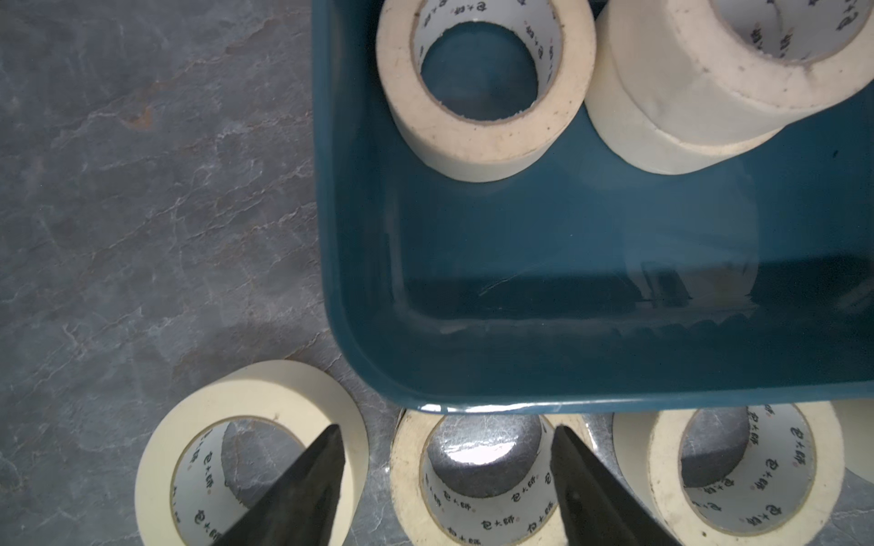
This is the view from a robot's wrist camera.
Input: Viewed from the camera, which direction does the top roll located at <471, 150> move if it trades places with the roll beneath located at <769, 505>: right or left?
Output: right
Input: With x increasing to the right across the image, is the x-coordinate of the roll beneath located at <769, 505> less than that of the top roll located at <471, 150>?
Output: no
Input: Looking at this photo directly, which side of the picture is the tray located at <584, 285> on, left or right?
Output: right
